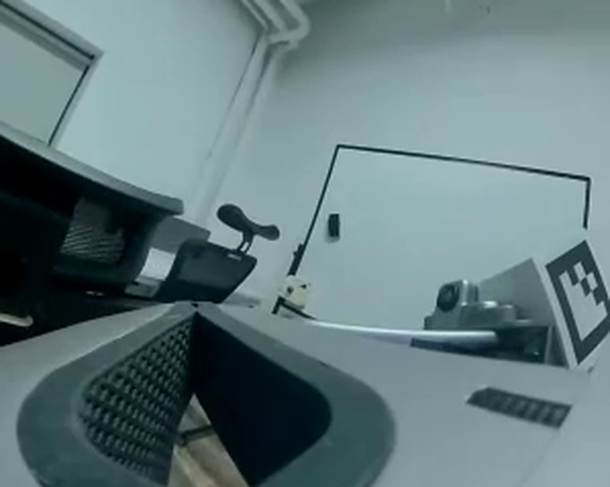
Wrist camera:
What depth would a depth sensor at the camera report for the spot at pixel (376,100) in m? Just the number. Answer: 1.88
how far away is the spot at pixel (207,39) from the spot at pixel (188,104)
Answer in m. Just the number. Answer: 0.56
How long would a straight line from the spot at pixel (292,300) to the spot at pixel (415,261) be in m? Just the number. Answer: 0.66
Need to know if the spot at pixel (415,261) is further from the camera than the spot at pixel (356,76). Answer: no
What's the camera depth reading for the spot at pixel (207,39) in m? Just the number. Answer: 1.94
